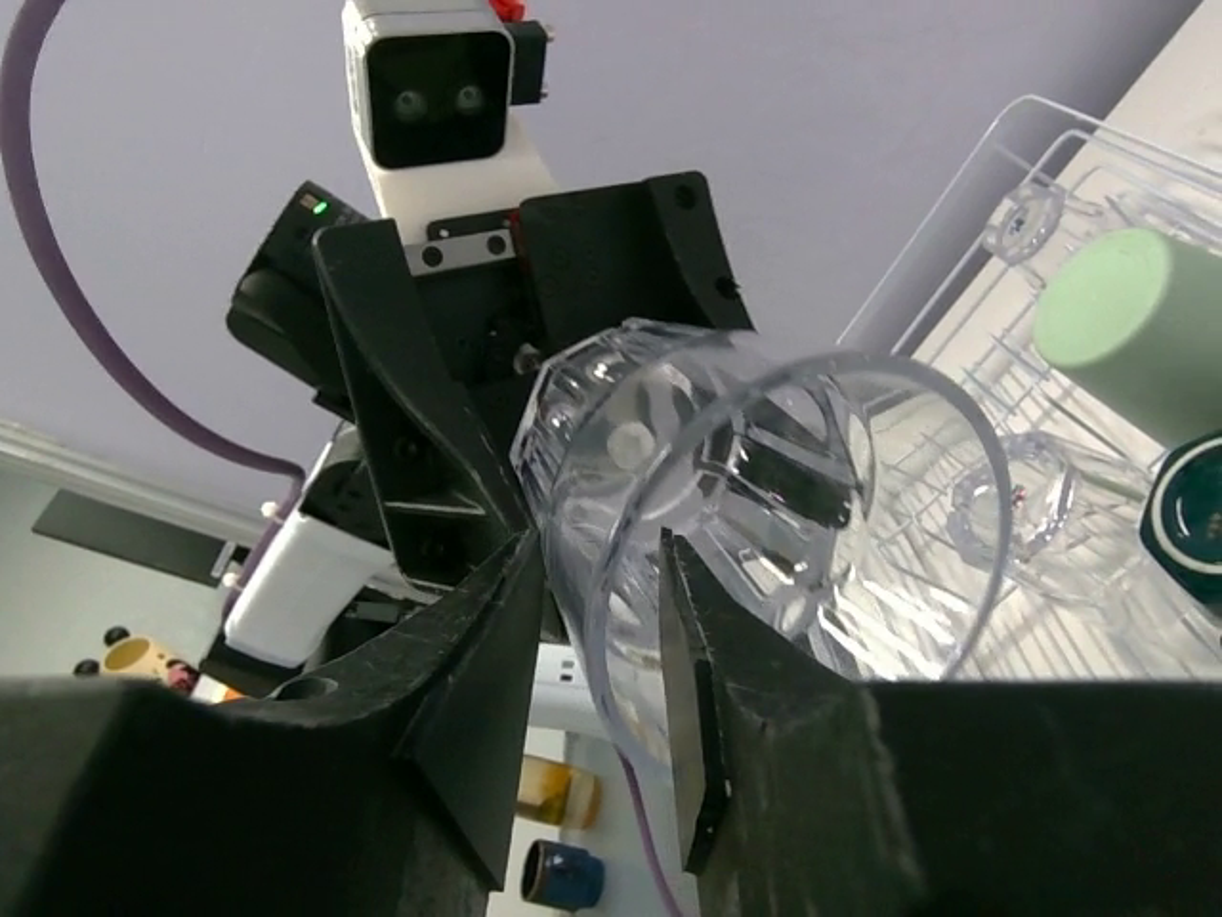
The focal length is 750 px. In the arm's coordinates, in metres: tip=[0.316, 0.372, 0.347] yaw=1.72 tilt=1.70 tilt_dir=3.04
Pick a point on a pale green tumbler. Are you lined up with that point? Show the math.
Pale green tumbler: pixel (1131, 310)
Going straight down, the gripper lands at: (599, 546)
Offset right in the image ~ 0.078 m
Offset up in the image ~ 0.146 m
Image right, in the arm's axes = (cos(yaw), sin(yaw)) = (cos(1.72), sin(1.72)) = (-0.149, 0.989)
Image up, in the arm's axes = (-sin(yaw), cos(yaw)) = (-0.989, -0.149)
Move = offset right * image right + offset up * image up = 0.078 * (-0.149, 0.989) + 0.146 * (-0.989, -0.149) = (-0.156, 0.055) m
Goal = tip + move = (0.316, 0.372) + (-0.156, 0.055) = (0.160, 0.427) m
Distance to move = sqrt((-0.156)**2 + 0.055**2) = 0.165 m
Lined up (within 0.02 m)? 0.165 >= 0.02, so no
